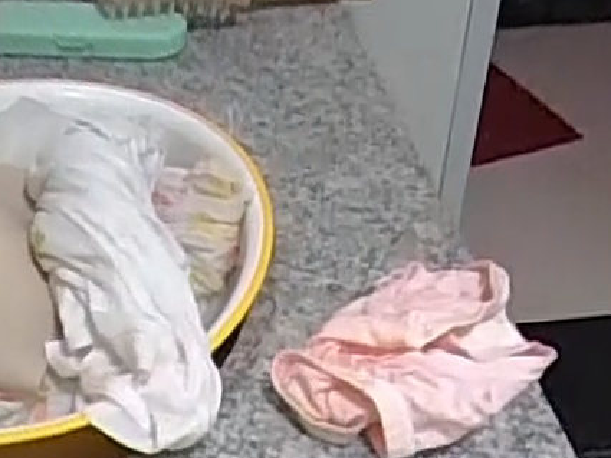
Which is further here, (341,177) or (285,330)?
(341,177)

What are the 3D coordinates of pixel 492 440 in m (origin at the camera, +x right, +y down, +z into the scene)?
(0.093, 0.106, 0.536)

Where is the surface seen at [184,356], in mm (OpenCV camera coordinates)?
(-60, 63, 521)

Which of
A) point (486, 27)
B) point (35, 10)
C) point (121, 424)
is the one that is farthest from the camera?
point (486, 27)

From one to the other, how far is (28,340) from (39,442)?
68mm

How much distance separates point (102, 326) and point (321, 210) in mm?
197

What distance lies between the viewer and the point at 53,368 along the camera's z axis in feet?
1.805

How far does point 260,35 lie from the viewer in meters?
0.844

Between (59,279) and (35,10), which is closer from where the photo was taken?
(59,279)

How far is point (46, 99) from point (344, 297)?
0.232 metres

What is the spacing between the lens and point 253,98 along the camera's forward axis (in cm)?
76.9

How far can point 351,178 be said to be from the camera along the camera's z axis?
0.704 metres

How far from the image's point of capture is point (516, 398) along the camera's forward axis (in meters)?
0.556

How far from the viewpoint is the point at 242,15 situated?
0.854m

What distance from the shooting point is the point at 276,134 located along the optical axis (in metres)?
0.731

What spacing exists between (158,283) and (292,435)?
104 millimetres

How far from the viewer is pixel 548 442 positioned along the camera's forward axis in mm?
540

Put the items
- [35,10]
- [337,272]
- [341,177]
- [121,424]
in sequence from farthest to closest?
[35,10] > [341,177] > [337,272] > [121,424]

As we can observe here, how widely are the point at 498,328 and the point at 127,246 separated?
210 millimetres

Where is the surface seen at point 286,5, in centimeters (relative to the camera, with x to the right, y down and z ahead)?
(-1.6, -18.1, 86.4)

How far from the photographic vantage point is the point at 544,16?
2277 mm

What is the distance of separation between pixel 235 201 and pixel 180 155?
0.208ft

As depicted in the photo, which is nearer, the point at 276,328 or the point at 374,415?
the point at 374,415
